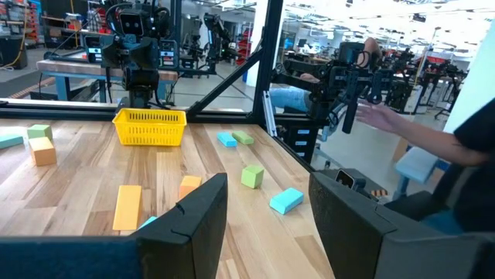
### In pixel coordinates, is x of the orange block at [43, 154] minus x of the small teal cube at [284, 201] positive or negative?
negative

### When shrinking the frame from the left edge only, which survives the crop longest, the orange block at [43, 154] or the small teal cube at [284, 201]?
the small teal cube

